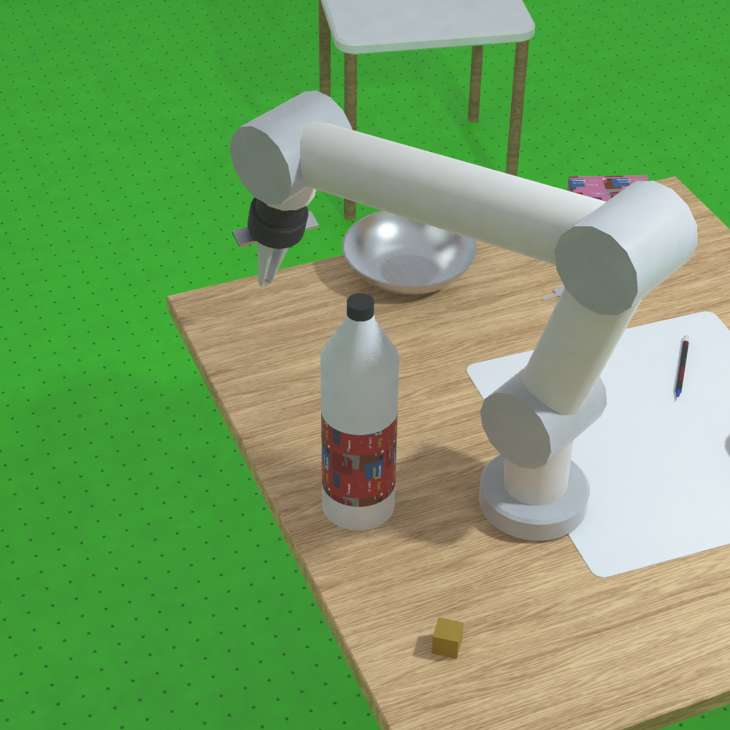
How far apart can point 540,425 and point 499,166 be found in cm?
211.7

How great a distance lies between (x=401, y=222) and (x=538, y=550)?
64.4 centimetres

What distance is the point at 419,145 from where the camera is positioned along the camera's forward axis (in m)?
3.80

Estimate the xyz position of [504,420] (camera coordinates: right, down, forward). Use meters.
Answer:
(0.158, 0.063, 1.733)

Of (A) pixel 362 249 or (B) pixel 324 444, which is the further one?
(A) pixel 362 249

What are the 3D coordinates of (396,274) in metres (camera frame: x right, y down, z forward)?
(0.045, -0.130, 2.206)

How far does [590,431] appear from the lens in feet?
6.43

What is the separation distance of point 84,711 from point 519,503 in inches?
39.84

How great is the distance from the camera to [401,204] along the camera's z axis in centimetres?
168.0

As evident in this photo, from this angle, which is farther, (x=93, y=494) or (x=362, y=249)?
(x=93, y=494)

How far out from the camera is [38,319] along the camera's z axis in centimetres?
326.3

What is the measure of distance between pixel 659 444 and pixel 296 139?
607mm

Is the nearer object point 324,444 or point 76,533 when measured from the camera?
point 324,444

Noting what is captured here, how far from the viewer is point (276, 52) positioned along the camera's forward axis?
4.16m

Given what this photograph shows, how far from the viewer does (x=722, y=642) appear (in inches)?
66.99

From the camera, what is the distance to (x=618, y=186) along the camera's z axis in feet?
7.50

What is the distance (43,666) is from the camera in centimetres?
255.7
